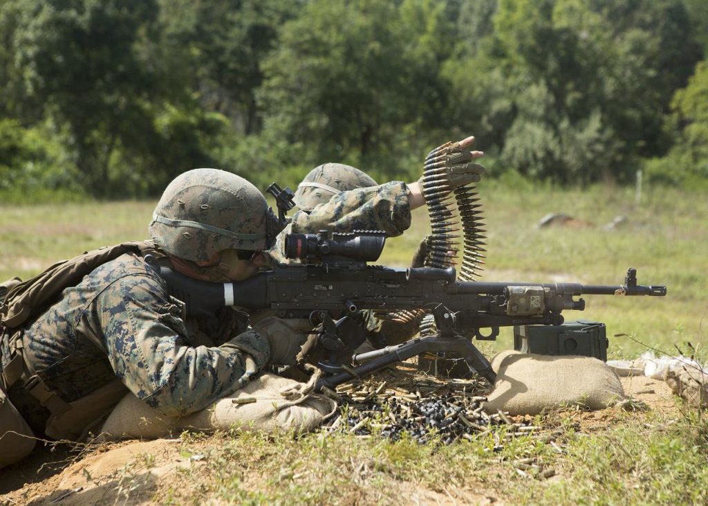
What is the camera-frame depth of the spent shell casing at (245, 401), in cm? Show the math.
Edge pixels: (231, 401), (256, 400)
True size parallel to the image plane ≈ 15.8 cm
Size in the image = √((256 - 231)² + (401 - 400)²) = 25 px
Focal length ≈ 810 px
Depth = focal length · true size / size in the image = 810 · 15.8 / 25 = 511.9 cm
